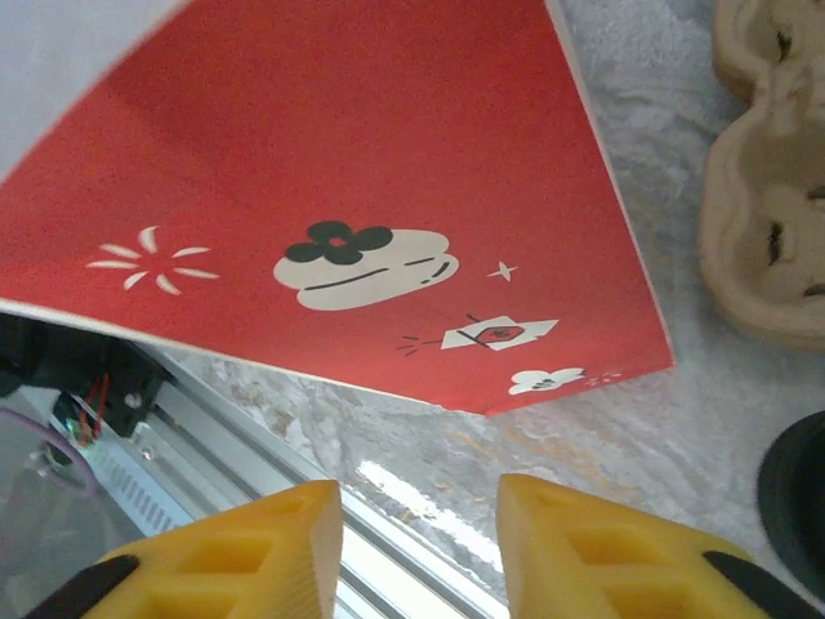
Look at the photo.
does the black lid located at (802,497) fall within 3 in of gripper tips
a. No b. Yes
a
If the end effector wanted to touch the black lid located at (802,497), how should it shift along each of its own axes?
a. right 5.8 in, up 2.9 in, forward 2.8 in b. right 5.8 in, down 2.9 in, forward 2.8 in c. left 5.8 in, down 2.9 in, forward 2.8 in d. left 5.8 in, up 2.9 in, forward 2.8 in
b
